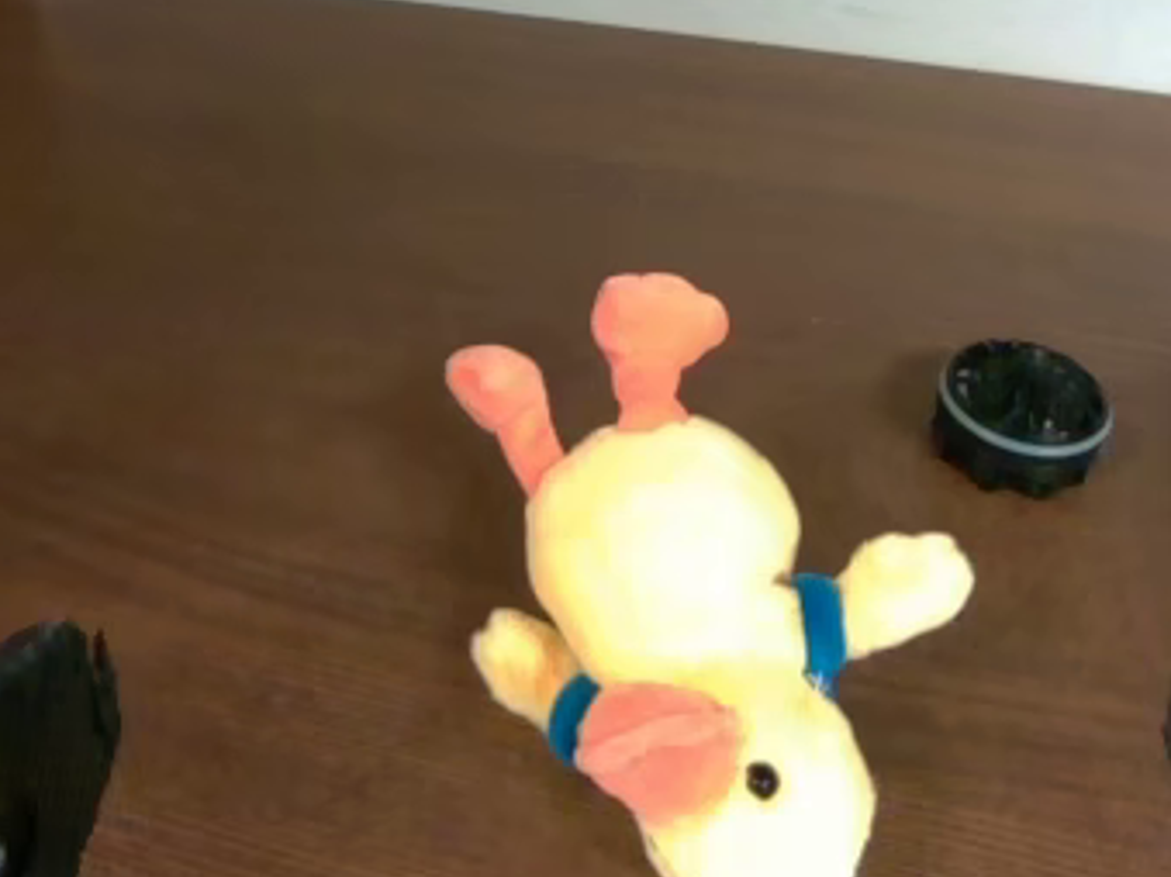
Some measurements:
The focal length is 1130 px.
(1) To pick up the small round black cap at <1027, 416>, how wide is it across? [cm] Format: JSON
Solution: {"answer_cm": 5.0}
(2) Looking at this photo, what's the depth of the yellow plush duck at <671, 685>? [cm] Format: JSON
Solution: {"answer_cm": 22.8}
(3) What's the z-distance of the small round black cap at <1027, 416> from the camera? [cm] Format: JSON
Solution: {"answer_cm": 35.3}
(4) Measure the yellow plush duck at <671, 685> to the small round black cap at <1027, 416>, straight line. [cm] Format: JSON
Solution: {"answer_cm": 17.4}
